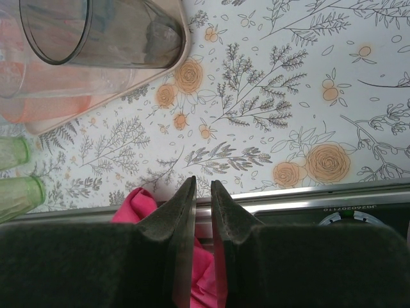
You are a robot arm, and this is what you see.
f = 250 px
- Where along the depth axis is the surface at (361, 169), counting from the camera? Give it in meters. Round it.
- That's 0.23 m.
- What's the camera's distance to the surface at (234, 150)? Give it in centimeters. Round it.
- About 29 cm from the camera.
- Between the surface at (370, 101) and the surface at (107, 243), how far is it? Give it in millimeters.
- That's roughly 249 mm.
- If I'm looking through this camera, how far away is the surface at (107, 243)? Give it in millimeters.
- It's 34 mm away.
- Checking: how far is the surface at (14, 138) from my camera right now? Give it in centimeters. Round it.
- The camera is 49 cm from the surface at (14, 138).
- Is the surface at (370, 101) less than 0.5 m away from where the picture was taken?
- Yes
